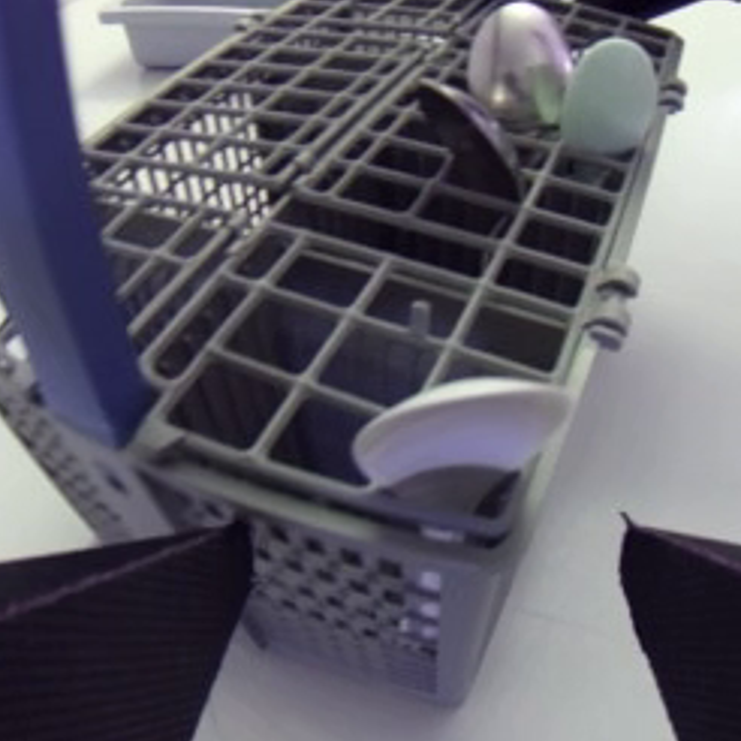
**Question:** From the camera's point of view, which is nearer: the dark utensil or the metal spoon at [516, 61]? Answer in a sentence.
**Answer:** It looks like the dark utensil is nearer.

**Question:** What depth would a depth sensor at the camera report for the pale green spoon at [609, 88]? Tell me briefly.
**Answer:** Around 14.4 cm.

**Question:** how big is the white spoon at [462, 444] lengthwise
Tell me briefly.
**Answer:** About 2.8 cm.

